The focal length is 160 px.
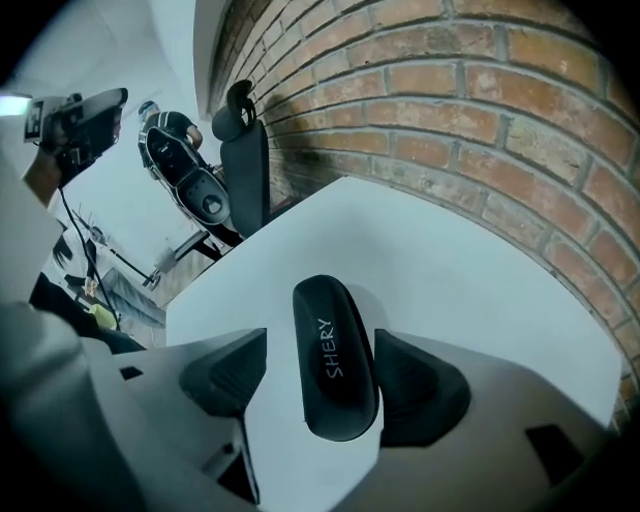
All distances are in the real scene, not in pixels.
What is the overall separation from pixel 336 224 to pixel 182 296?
0.38 meters

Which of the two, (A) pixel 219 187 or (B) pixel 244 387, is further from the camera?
(A) pixel 219 187

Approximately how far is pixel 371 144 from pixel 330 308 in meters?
0.35

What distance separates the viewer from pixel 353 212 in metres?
0.31

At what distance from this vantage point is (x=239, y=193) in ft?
1.83

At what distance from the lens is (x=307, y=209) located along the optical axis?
359mm

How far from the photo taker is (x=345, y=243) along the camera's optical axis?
267 millimetres

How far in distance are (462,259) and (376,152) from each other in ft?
0.89

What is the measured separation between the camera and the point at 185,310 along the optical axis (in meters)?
0.26

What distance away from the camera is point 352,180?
0.40 m

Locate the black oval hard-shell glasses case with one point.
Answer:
(336, 358)

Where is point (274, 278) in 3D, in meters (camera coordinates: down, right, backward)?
(0.039, -0.077, -0.257)

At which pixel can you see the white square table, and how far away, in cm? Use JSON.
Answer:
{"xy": [451, 271], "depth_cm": 18.5}

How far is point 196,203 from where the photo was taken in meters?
1.05

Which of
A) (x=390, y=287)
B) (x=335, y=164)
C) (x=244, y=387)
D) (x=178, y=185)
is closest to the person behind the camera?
(x=244, y=387)

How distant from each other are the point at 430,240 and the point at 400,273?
0.277ft

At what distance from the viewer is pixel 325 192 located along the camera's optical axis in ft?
1.27

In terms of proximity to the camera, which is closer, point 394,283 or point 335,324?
point 335,324

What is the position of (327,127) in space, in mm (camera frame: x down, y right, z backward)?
(-344, 20, -350)
